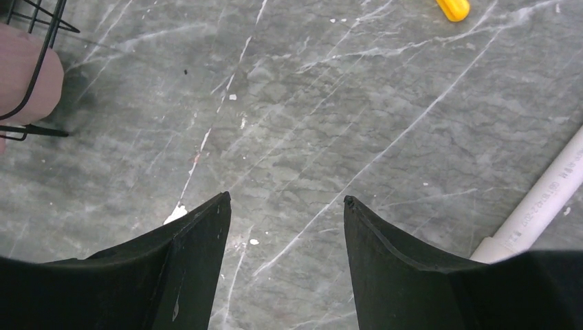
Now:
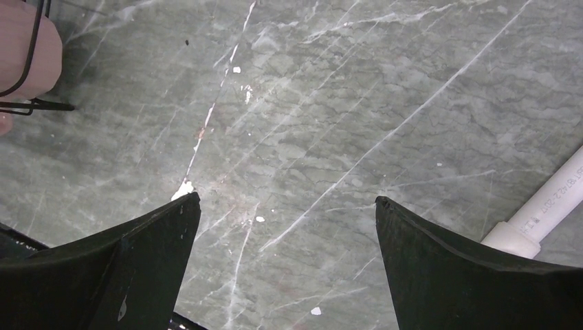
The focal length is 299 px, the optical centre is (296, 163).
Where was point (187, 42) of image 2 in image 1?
[185, 72]
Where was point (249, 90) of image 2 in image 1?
[244, 116]
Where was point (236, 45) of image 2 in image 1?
[232, 75]
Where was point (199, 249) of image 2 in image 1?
hidden
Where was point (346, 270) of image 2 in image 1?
[341, 292]
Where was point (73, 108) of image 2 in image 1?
[67, 134]
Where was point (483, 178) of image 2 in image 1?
[467, 196]
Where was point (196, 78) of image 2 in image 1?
[193, 105]
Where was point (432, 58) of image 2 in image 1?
[413, 87]
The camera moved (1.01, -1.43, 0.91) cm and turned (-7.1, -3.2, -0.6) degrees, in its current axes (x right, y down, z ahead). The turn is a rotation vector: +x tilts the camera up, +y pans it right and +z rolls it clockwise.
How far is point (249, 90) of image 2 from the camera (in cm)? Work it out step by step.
Same point in image 1: (244, 116)
Lens distortion: small
Corrected for the turn = (244, 116) rotated by (7.1, 3.2, 0.6) degrees = (261, 77)
Shift in y = 77 − 90 = -13 px
Pixels from centre = 77 − 163 = -86 px
Depth = (focal length × move down − pixels from centre × move ahead) ÷ shift = (299 × (-1.43) − (-86) × 0.91) ÷ (-13) = (-427.57 − (-78.26)) ÷ (-13) = -349.31 ÷ (-13) = 26.9 cm
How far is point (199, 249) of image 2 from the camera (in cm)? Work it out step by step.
Same point in image 1: hidden, so can't triangulate
Estimated depth ≈ 30.0 cm
